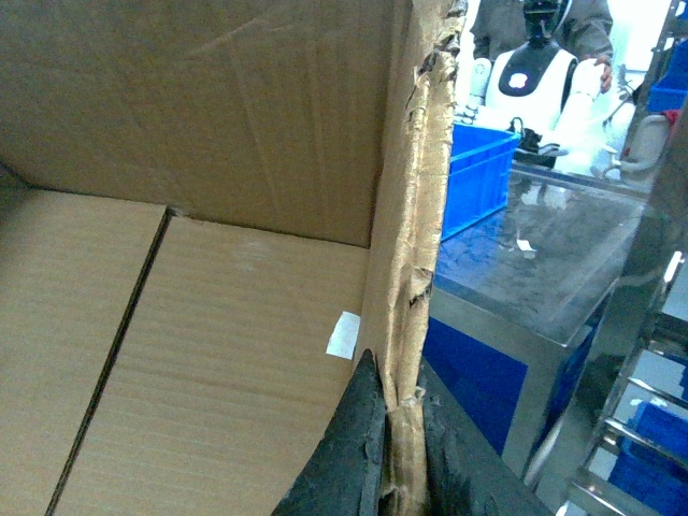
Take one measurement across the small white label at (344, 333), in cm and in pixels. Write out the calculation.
Actual size ≈ 3.0 cm
Endpoints: (338, 356), (350, 312)
Size in pixels = √((350 - 338)² + (356 - 312)²) = 46 px
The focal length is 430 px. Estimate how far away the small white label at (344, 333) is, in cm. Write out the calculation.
Distance from the camera = focal length × actual size / size in pixels = 430 × 3.0 / 46 = 28.0 cm
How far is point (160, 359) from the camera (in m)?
0.279
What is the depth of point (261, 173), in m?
0.262
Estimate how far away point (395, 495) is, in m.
0.073
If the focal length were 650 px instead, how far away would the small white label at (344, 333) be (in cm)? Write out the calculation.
Distance from the camera = focal length × actual size / size in pixels = 650 × 3.0 / 46 = 42.4 cm
